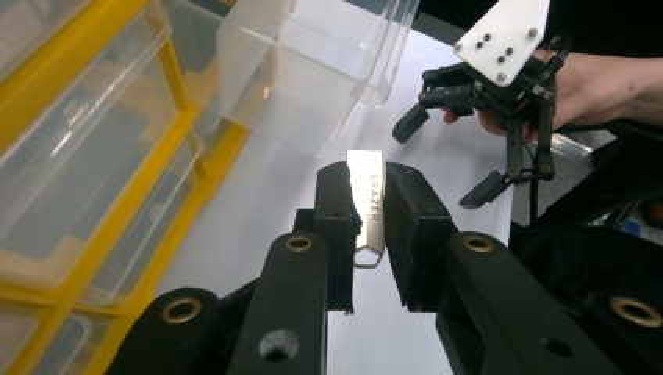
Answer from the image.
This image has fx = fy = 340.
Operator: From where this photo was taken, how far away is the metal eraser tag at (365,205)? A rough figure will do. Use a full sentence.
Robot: The range from the camera to the metal eraser tag at (365,205) is 11 centimetres.
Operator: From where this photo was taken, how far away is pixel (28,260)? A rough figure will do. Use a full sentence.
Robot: The range from the camera to pixel (28,260) is 14 centimetres.
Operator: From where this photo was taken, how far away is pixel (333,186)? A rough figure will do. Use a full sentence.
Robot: The range from the camera to pixel (333,186) is 10 centimetres.
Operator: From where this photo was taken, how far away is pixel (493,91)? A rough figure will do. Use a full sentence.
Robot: The range from the camera to pixel (493,91) is 25 centimetres.
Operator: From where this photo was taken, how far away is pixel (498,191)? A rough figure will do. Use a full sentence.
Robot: The range from the camera to pixel (498,191) is 27 centimetres.
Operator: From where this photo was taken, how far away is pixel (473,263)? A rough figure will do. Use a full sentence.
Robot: The range from the camera to pixel (473,263) is 7 centimetres.
